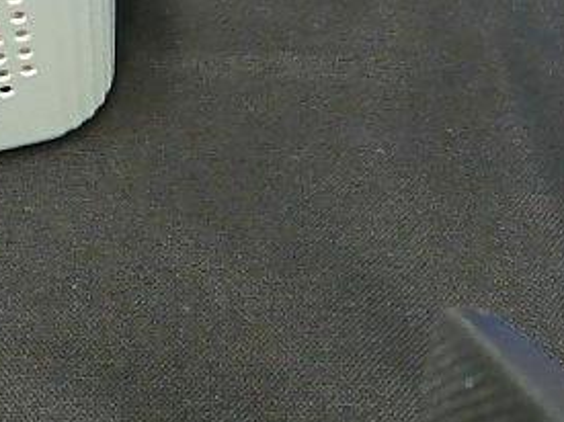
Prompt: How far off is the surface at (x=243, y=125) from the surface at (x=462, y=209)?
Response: around 10.1 centimetres

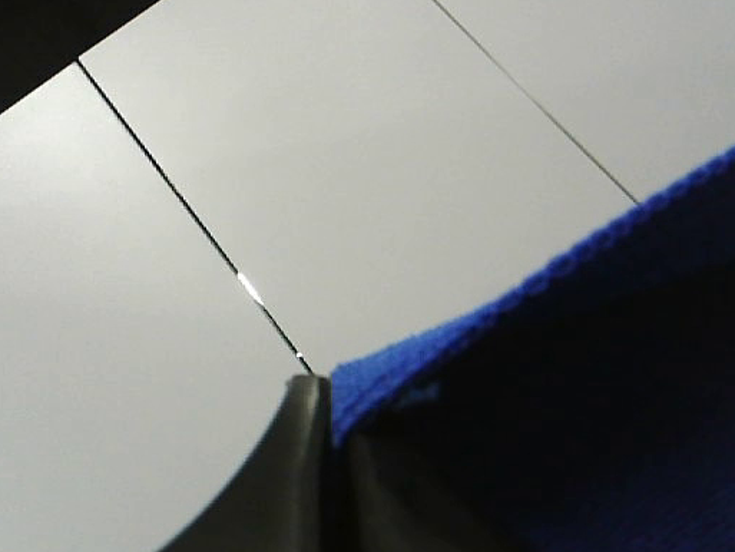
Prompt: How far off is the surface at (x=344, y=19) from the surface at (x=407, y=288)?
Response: around 36.4 centimetres

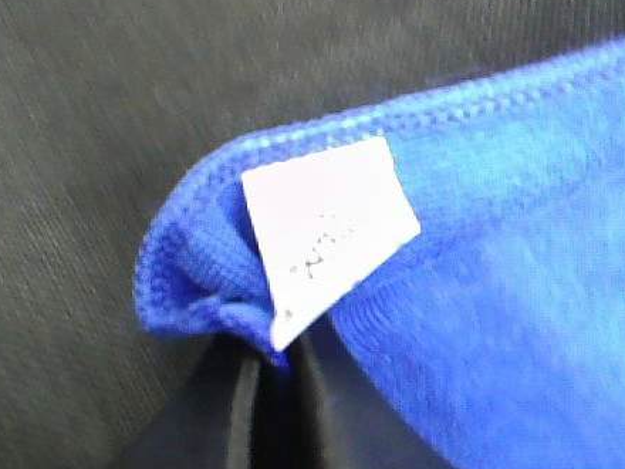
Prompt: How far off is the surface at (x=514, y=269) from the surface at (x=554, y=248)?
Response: around 1.0 centimetres

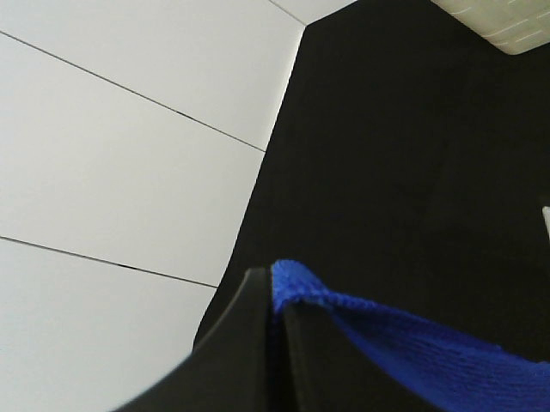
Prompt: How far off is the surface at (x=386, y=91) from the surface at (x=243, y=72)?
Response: around 44.8 centimetres

